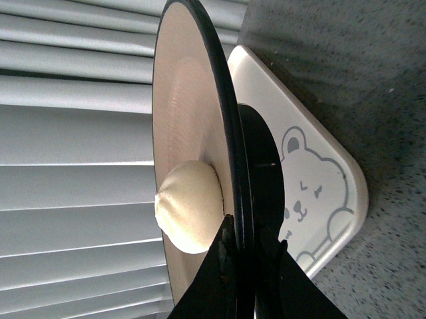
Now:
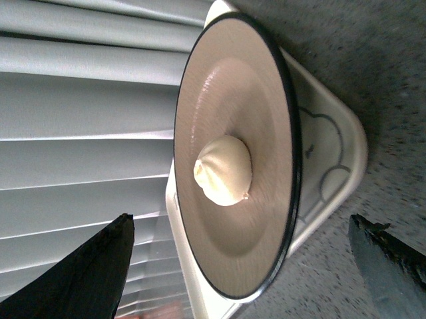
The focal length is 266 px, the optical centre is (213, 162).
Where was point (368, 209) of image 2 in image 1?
[371, 252]
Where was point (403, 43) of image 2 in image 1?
[398, 102]
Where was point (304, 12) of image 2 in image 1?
[314, 65]
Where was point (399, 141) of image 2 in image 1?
[398, 190]
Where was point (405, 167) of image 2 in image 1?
[403, 215]
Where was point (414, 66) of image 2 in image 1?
[408, 124]
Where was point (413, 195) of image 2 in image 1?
[411, 242]
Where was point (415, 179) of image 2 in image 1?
[413, 227]
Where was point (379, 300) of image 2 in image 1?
on the gripper
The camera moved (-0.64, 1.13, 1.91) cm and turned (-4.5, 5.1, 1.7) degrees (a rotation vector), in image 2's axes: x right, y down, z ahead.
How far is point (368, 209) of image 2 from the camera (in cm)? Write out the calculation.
In image 1: (371, 252)
Lens distortion: small
With the camera's turn undone = (371, 252) rotated by (4.5, -5.1, -1.7) degrees = (340, 222)
Parallax in x = 340 − 368 = -28 px
Pixels from centre = 340 − 213 = 127 px
Depth = (focal length × move right − pixels from centre × move ahead) / parallax = (266 × (-0.64) − 127 × 1.91) / (-28) = (-170.24 − 242.57) / (-28) = -412.81 / (-28) = 14.7 cm
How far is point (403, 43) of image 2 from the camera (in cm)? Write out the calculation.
In image 1: (398, 102)
Lens distortion: small
With the camera's turn undone = (398, 102) rotated by (4.5, -5.1, -1.7) degrees = (366, 79)
Parallax in x = 366 − 403 = -37 px
Pixels from centre = 366 − 213 = 153 px
Depth = (focal length × move right − pixels from centre × move ahead) / parallax = (266 × (-0.64) − 153 × 1.91) / (-37) = (-170.24 − 292.23) / (-37) = -462.47 / (-37) = 12.5 cm
